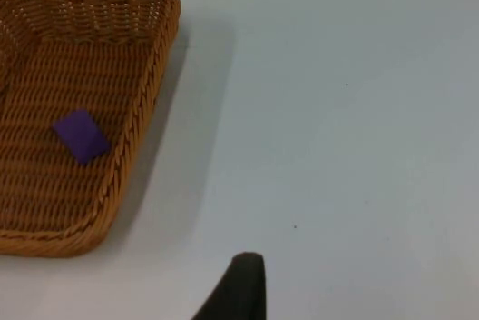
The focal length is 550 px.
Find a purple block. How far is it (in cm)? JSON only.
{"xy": [77, 130], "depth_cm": 47.4}
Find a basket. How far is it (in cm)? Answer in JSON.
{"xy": [85, 44], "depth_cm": 59.1}
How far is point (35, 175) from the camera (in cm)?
48.2
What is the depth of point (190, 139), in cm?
51.0
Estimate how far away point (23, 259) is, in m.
0.435
